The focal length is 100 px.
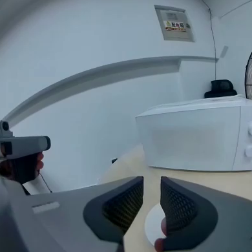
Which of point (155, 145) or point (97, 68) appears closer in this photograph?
point (155, 145)

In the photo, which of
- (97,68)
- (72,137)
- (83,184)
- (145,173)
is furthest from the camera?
(83,184)

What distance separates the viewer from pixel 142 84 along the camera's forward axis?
109.6 centimetres

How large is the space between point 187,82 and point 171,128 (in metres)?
1.047

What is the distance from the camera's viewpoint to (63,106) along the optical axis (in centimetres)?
115.0

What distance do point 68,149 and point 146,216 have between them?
131.7cm

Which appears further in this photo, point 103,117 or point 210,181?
point 103,117

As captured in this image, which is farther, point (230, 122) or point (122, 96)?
point (122, 96)

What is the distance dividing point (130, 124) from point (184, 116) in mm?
940

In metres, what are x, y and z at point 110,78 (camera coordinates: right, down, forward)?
(-0.188, -0.535, 1.087)

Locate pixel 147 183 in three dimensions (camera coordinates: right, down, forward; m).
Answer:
(0.077, 0.234, 0.351)

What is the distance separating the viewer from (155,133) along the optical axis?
345mm

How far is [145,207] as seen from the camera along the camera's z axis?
10.04 inches

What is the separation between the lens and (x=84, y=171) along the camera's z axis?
133.1 centimetres

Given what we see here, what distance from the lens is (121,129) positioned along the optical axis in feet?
3.952

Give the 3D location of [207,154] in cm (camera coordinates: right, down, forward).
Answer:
(26.8, 9.8, 24.3)

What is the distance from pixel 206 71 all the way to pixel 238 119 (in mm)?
1270

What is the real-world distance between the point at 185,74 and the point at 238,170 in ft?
3.828

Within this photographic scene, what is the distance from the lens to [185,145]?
288 millimetres

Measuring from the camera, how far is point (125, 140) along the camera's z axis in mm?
1236

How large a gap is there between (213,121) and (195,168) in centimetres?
19.8

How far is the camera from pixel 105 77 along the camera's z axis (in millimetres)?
1085

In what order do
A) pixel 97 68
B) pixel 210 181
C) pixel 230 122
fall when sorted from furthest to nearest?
pixel 97 68, pixel 210 181, pixel 230 122
